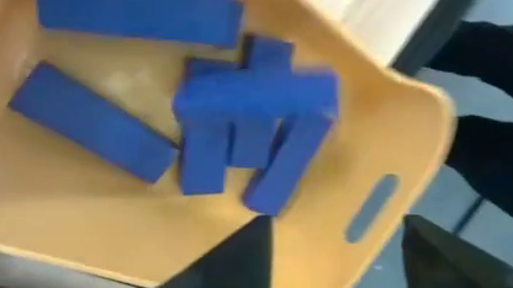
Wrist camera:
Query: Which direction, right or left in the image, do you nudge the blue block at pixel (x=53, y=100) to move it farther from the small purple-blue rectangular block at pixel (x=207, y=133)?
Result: Left
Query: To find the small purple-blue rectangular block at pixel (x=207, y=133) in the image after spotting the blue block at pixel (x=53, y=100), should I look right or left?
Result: Right
